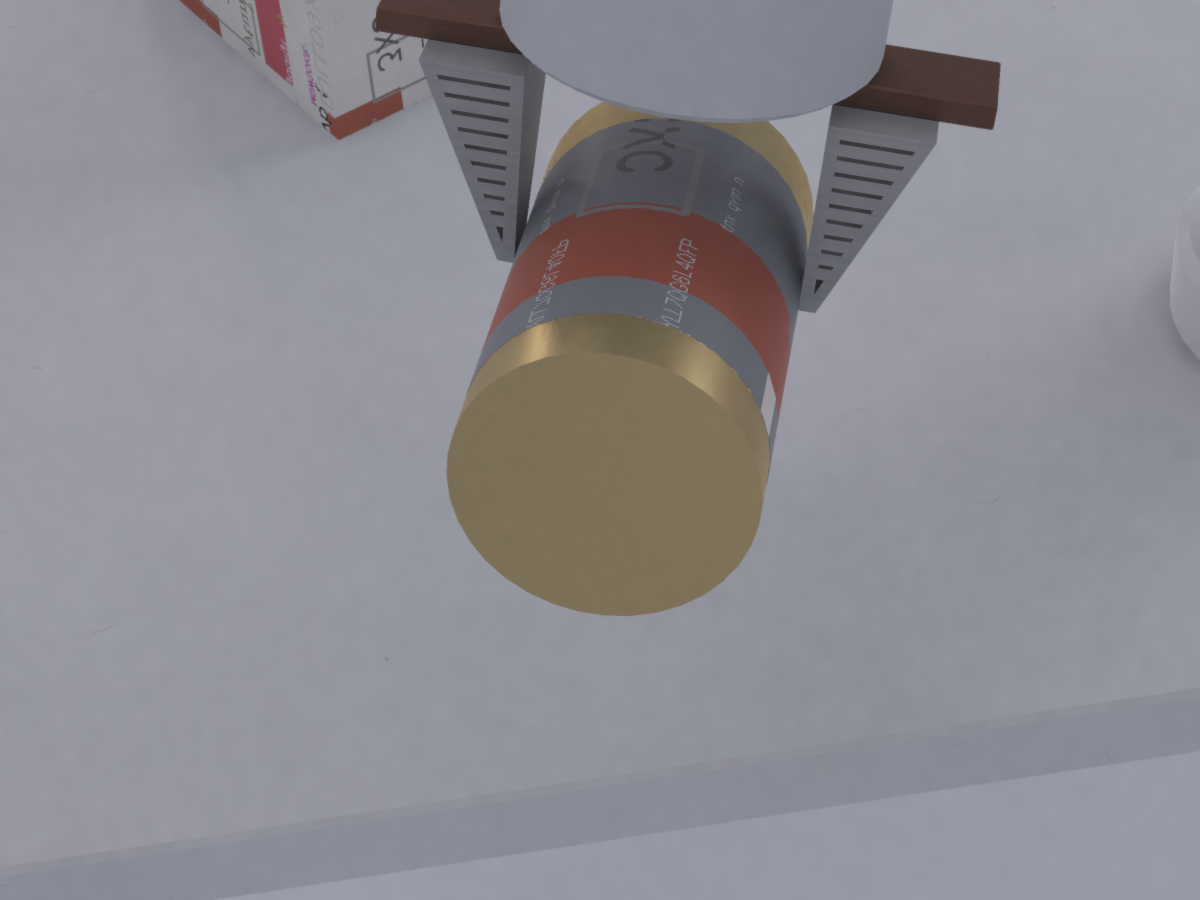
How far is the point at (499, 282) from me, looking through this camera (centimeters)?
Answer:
around 98 centimetres
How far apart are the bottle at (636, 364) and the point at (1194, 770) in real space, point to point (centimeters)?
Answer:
around 141 centimetres
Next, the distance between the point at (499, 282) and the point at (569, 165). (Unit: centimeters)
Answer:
around 36 centimetres
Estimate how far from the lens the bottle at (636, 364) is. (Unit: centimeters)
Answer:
around 54 centimetres
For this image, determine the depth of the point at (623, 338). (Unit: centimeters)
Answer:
around 54 centimetres
